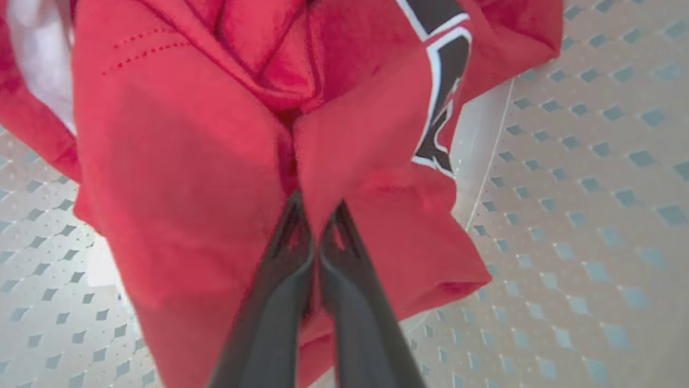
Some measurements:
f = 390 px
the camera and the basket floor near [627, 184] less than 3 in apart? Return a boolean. False
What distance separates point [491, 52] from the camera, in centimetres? Its depth is about 16.1 cm.
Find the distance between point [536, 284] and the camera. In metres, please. The camera is 0.164 m from point [536, 284].
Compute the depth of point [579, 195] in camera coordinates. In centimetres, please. Close to 15.3 cm.
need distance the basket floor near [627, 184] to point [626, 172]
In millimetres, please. About 4 mm.
